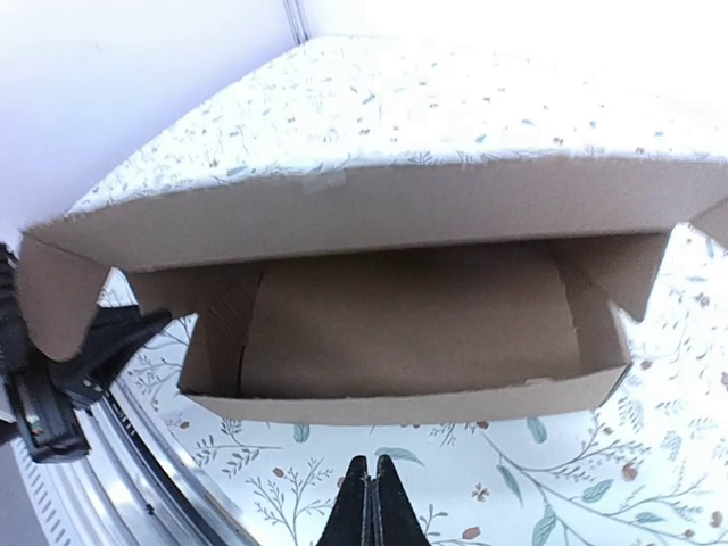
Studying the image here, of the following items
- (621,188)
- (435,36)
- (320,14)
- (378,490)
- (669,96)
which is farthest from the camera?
(320,14)

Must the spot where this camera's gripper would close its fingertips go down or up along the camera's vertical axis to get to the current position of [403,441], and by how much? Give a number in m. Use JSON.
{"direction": "down", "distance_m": 0.056}

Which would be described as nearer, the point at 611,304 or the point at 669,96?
the point at 611,304

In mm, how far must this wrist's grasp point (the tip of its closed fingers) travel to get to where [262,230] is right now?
82

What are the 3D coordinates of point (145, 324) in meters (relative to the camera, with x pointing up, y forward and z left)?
(-0.029, 0.185, 0.119)

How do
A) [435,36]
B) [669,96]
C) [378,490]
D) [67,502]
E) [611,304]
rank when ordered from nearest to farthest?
1. [378,490]
2. [611,304]
3. [67,502]
4. [669,96]
5. [435,36]

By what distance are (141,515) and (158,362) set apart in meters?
0.133

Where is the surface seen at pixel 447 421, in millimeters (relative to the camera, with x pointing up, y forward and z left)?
(-93, 225, -51)

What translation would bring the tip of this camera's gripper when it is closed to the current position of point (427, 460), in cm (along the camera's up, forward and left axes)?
(-6.5, 12.7, -3.7)

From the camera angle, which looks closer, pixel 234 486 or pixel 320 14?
pixel 234 486

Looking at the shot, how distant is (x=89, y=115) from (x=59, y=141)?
6.9cm

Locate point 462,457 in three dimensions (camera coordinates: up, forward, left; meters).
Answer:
(-0.116, 0.217, -0.060)

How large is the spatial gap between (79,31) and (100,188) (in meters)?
0.279

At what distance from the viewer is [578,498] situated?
183 millimetres

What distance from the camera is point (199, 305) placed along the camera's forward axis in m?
0.239

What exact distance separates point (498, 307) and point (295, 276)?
169 millimetres

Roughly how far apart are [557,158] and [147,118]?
74.4 centimetres

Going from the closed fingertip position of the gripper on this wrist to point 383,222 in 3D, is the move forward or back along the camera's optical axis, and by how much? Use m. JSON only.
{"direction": "forward", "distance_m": 0.030}

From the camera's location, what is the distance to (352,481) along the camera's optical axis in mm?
77

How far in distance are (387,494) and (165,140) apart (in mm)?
677

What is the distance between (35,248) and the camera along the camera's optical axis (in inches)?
4.59

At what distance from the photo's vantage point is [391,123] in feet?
1.530

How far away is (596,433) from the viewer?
205 millimetres

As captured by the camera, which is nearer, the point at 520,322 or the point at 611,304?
the point at 611,304

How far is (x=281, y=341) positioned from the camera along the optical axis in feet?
0.953

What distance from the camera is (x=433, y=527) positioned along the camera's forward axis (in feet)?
0.632

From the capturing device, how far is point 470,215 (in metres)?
0.119
